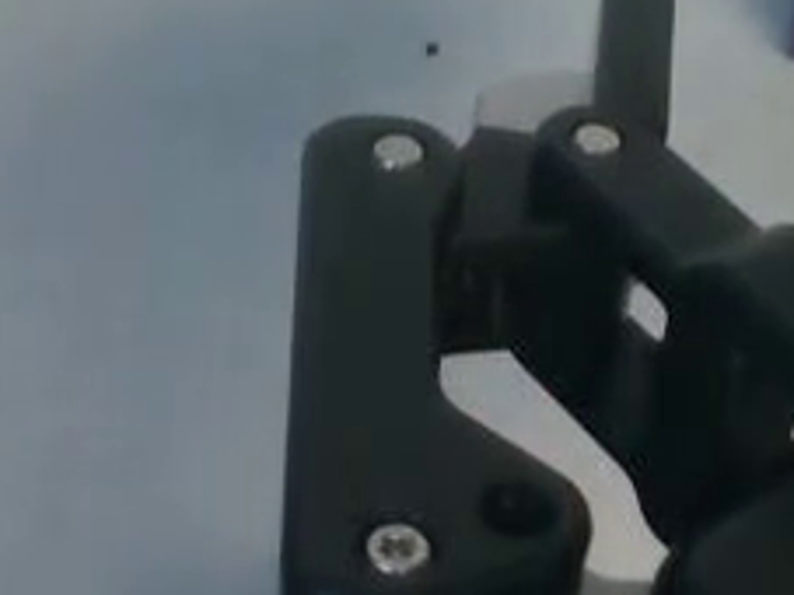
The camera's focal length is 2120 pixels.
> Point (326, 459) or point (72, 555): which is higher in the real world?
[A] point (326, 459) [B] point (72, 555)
A
